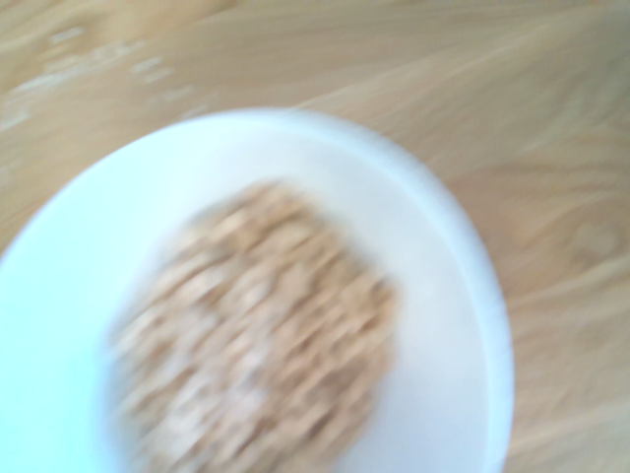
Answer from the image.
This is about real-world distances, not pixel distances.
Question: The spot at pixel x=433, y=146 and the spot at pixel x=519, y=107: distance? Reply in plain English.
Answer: About 3.6 centimetres apart.

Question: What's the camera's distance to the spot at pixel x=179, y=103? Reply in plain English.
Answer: Its depth is about 24.8 centimetres.

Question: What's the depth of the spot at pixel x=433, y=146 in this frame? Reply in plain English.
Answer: The depth is 23.4 centimetres.

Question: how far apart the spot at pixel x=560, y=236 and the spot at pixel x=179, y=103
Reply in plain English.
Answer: That's roughly 15.9 centimetres.

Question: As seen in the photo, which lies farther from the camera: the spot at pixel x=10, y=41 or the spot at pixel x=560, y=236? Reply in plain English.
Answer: It's the spot at pixel x=10, y=41.

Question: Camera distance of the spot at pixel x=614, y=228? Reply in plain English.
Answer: Looks like 22.0 centimetres.

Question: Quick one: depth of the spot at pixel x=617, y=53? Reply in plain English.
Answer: Looks like 23.4 centimetres.

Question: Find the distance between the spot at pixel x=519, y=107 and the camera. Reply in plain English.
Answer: I'd say 23.4 centimetres.

